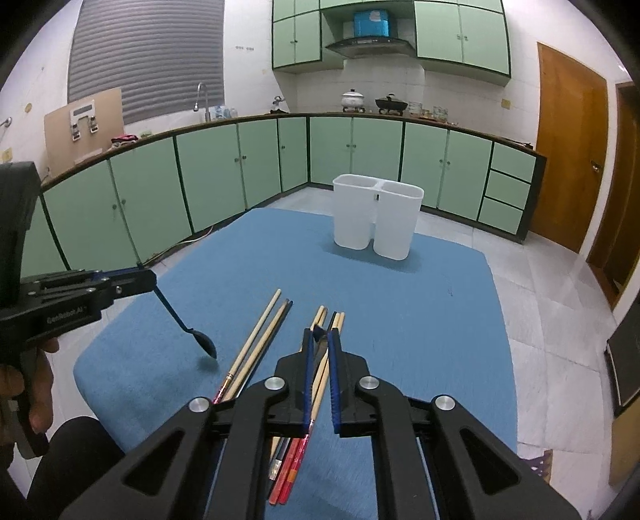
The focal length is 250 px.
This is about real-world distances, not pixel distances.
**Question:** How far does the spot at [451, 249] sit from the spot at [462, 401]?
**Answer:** 33.5 cm

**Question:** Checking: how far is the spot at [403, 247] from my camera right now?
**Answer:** 40.5 cm

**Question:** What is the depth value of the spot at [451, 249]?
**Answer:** 45.6 cm

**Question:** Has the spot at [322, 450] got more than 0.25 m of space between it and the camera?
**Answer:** no

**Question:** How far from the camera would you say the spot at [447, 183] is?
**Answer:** 169.4 cm

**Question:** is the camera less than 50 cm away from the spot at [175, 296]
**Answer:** yes

